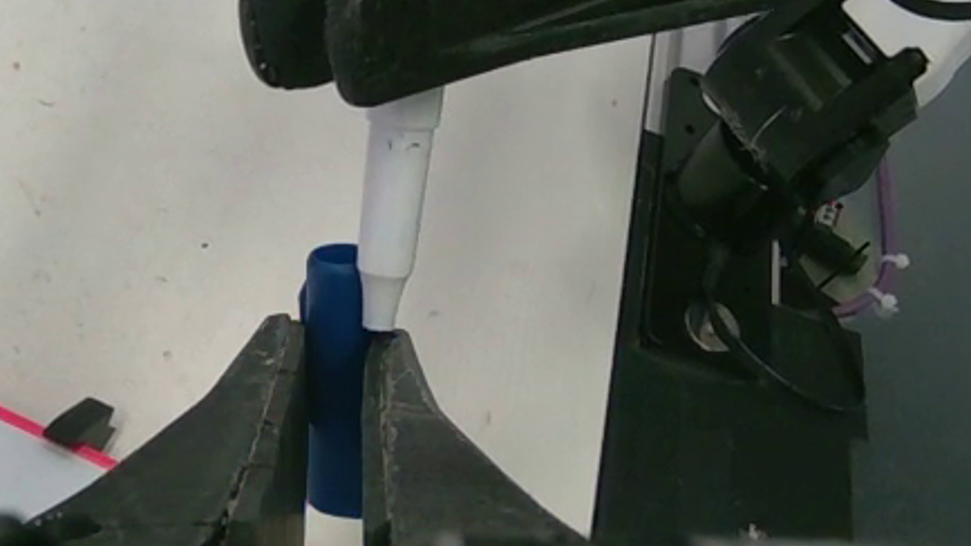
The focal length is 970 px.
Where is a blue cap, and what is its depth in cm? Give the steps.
Position in the image: (332, 287)
Opposite edges: (331, 244), (341, 517)
Span in the image = sqrt((341 - 331)^2 + (517 - 244)^2) = 273 px
Actual span: about 3.9 cm
Depth = focal length * actual span / span in the image = 970 * 3.9 / 273 = 13.9 cm
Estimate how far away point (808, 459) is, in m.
0.476
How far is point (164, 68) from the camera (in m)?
0.522
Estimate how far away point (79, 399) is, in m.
0.417
